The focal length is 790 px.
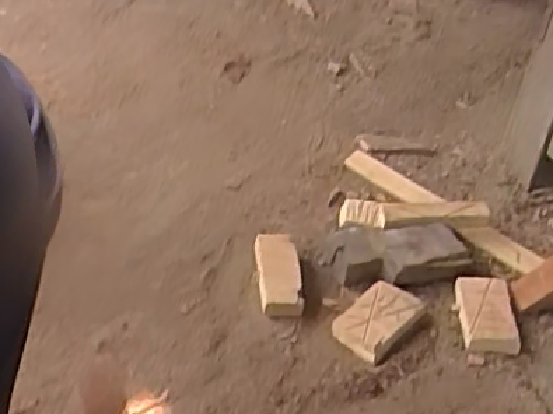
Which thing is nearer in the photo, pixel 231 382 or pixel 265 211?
pixel 231 382

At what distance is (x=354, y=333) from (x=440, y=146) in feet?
1.323

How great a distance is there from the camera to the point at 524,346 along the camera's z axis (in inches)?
32.45

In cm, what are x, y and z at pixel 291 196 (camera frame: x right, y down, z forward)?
(2.0, -1.3, 100.2)

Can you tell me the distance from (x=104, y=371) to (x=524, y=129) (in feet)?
2.209

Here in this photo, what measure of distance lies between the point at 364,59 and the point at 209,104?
305 mm

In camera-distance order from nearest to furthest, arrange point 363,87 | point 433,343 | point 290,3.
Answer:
point 433,343, point 363,87, point 290,3

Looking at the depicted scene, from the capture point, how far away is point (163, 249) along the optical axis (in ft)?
3.020

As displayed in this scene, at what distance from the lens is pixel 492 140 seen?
109.6 cm

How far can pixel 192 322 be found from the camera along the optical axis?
32.09 inches

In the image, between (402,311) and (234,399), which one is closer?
(234,399)

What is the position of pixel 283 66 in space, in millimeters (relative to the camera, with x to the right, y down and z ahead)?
(12, -238, 1336)

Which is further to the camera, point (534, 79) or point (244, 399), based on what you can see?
point (534, 79)

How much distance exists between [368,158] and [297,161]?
9.9cm

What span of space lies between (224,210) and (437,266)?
266 millimetres

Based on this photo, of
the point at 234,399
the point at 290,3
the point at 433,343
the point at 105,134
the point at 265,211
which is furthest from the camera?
the point at 290,3

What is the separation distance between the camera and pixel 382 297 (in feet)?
2.778

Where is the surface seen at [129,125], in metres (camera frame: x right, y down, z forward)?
(-0.205, -0.114, 1.106)

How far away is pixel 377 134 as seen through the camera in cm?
110.8

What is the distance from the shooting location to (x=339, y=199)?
993 mm

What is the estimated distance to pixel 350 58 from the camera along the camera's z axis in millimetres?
1318

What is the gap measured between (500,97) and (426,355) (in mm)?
523

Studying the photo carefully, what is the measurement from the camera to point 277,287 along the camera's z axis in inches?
33.09
